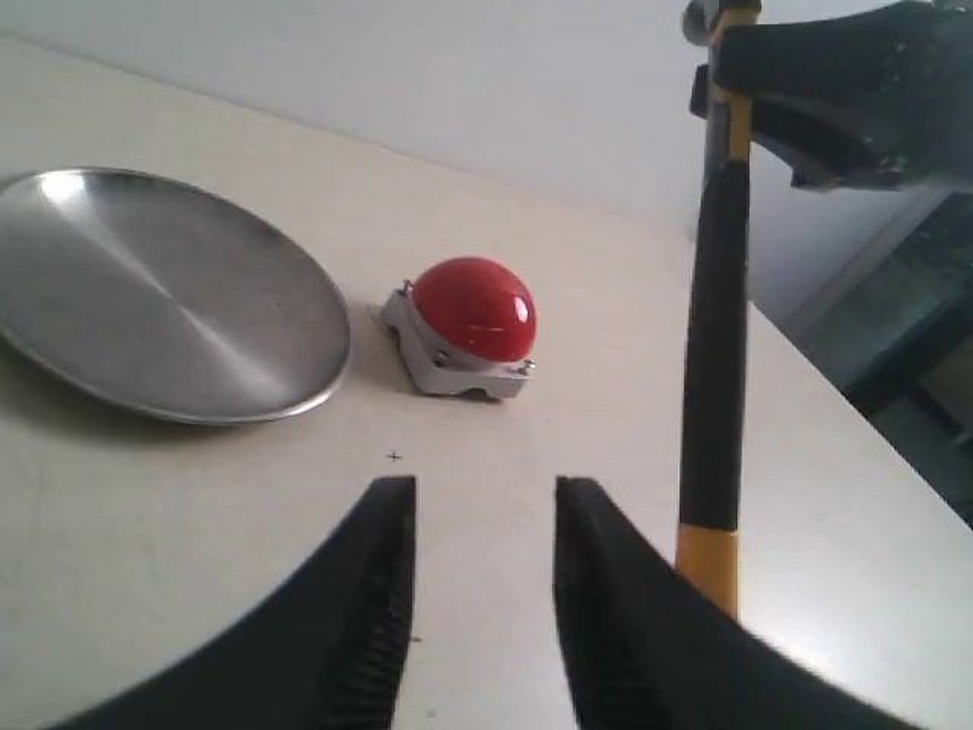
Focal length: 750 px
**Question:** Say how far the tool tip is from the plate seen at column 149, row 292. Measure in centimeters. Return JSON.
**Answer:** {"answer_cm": 34.4}

